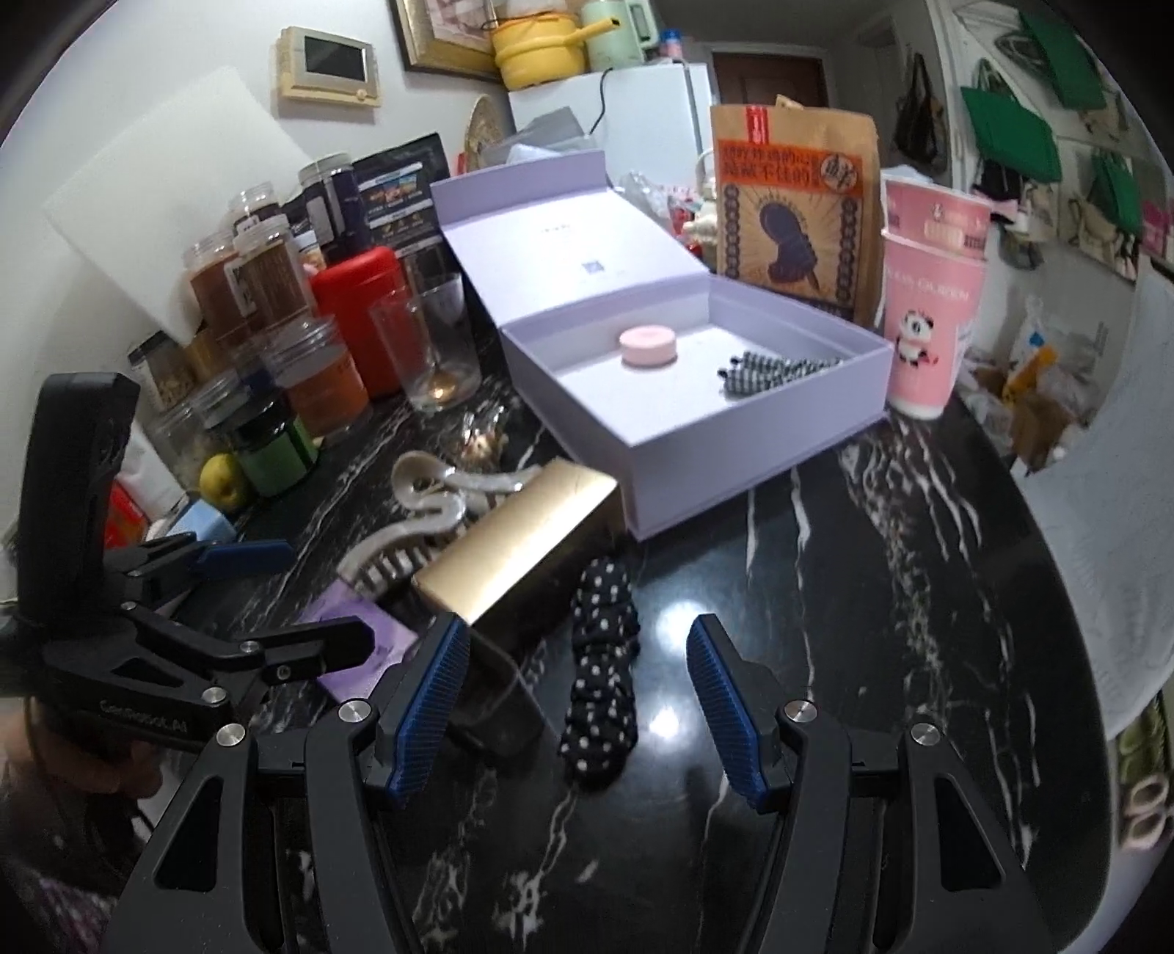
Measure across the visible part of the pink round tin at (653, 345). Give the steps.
Physical span ≈ 5.0 cm
Opposite edges: (619, 347), (677, 345)
Span in the image = √((677 - 619)² + (347 - 345)²) = 58 px
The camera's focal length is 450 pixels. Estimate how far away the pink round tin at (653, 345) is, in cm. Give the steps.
Depth = focal length × physical span / span in the image = 450 × 5.0 / 58 = 38.8 cm
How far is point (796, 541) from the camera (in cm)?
21.6
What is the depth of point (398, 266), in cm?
39.7
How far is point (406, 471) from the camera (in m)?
0.25
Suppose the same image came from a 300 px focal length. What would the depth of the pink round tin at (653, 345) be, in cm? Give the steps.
Depth = focal length × physical span / span in the image = 300 × 5.0 / 58 = 25.9 cm
